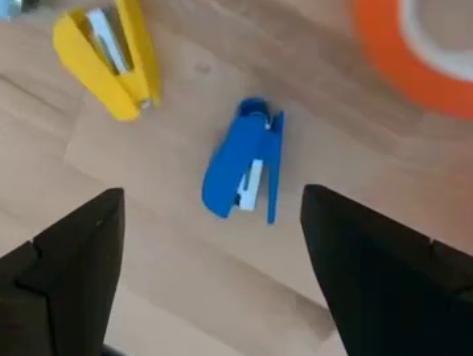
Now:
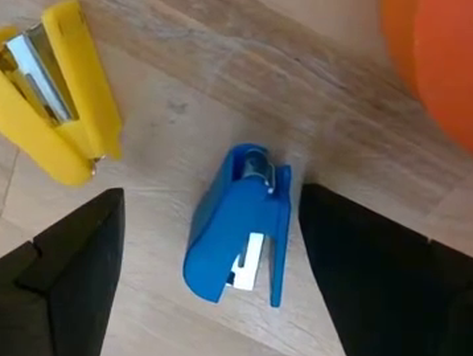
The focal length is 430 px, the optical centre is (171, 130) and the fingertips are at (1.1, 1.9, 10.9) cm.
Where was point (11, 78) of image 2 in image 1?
[89, 40]
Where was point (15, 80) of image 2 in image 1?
[91, 41]
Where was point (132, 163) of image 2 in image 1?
[167, 109]
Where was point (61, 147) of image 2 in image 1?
[119, 90]
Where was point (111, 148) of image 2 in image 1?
[154, 94]
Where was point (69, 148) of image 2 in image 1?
[125, 92]
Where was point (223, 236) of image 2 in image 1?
[232, 161]
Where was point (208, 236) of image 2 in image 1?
[220, 161]
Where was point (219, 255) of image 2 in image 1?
[228, 178]
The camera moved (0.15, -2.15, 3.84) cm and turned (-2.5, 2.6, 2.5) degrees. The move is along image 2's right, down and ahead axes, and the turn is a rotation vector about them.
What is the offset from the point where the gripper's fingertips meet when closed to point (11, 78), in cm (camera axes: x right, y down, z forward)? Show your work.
Same point in image 1: (89, 40)
Lens distortion: small
Without the rotation = (89, 40) rotated by (2.5, -2.6, -2.5) degrees = (63, 23)
Parallax in y = 23 − 78 = -55 px
Pixels from centre = 23 − 130 = -107 px
Depth = (focal length × move down − pixels from centre × move ahead) / parallax = (430 × (-2.15) − (-107) × 3.84) / (-55) = (-924.5 − (-410.88)) / (-55) = -513.62 / (-55) = 9.3 cm
Right of the camera = (x − centre x) × depth / focal length = (11 − 171) × 9.3 / 430 = -3.5 cm
Down from the camera = (y − centre y) × depth / focal length = (78 − 130) × 9.3 / 430 = -1.1 cm
From the fingertips = (right, down, depth) − fingertips = (-3.5, -1.1, 9.3) − (1.1, 1.9, 10.9) = (-4.6, -3.0, -1.6) cm
Is that point where the fingertips would close? no
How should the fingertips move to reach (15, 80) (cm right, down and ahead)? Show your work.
Same point in image 1: (91, 41)
Lens distortion: small
Without the rotation = (91, 41) rotated by (2.5, -2.6, -2.5) degrees = (65, 24)
Parallax in y = 24 − 80 = -56 px
Pixels from centre = 24 − 130 = -106 px
Depth = (focal length × move down − pixels from centre × move ahead) / parallax = (430 × (-2.15) − (-106) × 3.84) / (-56) = (-924.5 − (-407.04)) / (-56) = -517.46 / (-56) = 9.2 cm
Right of the camera = (x − centre x) × depth / focal length = (15 − 171) × 9.2 / 430 = -3.3 cm
Down from the camera = (y − centre y) × depth / focal length = (80 − 130) × 9.2 / 430 = -1.1 cm
From the fingertips = (right, down, depth) − fingertips = (-3.3, -1.1, 9.2) − (1.1, 1.9, 10.9) = (-4.4, -3.0, -1.7) cm
Is that point where the fingertips would close? no
